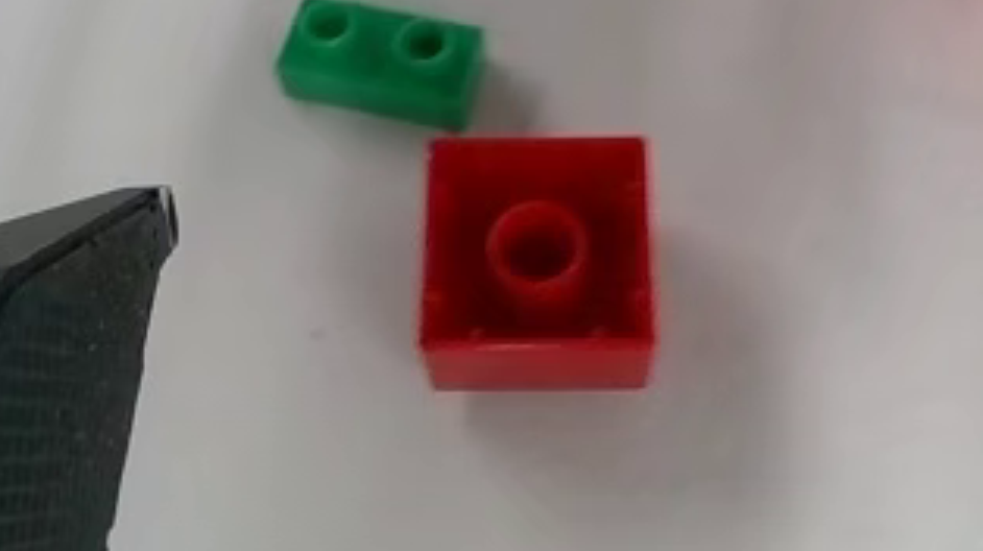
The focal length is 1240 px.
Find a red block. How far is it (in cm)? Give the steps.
Pixel: (536, 264)
Edges: (536, 139), (536, 389)
Span in pixels = 389 - 139 = 250 px
Actual span ≈ 3.6 cm
Distance = focal length × actual span / span in pixels = 1240 × 3.6 / 250 = 17.9 cm
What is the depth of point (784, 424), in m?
0.181
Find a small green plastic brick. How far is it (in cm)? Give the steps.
Pixel: (355, 54)
Edges: (287, 43), (477, 81)
Span in pixels = √((477 - 287)² + (81 - 43)²) = 194 px
Actual span ≈ 3.3 cm
Distance = focal length × actual span / span in pixels = 1240 × 3.3 / 194 = 21.1 cm
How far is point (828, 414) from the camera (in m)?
0.182
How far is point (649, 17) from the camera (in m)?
0.218
